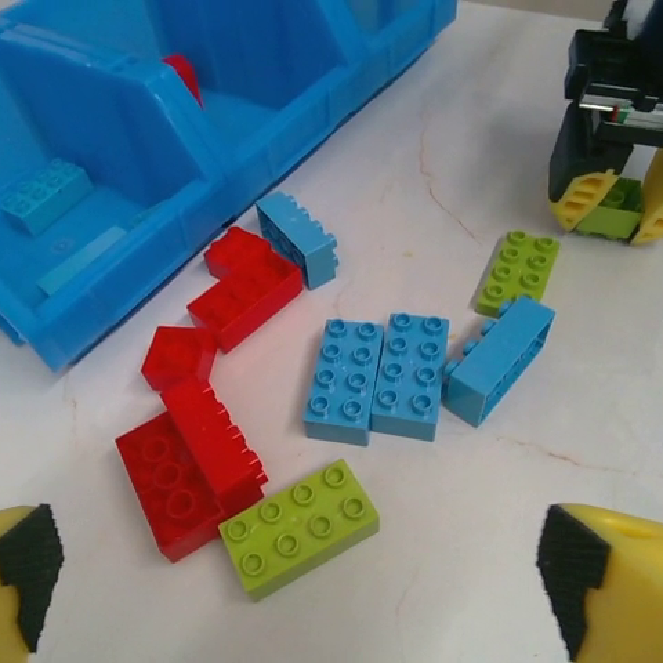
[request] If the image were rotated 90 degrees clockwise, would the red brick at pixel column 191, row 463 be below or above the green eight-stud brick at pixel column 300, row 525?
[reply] above
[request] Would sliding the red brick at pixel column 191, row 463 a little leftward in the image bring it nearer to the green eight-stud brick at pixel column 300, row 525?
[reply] no
